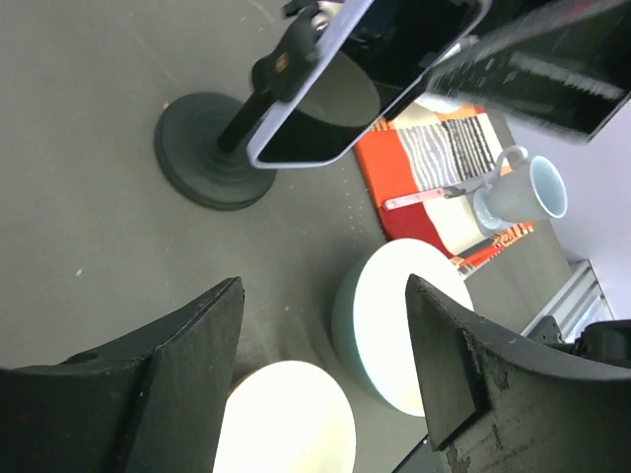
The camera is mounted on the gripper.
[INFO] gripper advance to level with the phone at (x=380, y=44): 12 cm.
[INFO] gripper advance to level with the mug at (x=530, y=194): 27 cm.
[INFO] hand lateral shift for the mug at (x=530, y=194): 26 cm to the right.
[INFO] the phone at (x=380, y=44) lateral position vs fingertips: 3 cm to the right.
